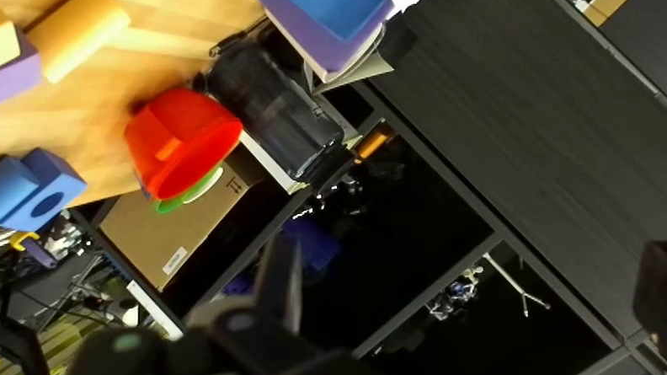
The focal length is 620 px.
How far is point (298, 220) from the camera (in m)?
1.557
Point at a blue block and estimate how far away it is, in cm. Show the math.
Pixel: (63, 185)
Opposite edges: (0, 223), (65, 163)
Size in the image = √((65 - 0)² + (223 - 163)²) = 88 px
Actual size ≈ 8.2 cm
Depth = focal length · actual size / size in the image = 620 · 8.2 / 88 = 57.8 cm
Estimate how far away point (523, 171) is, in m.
1.293
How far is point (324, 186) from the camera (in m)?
0.773
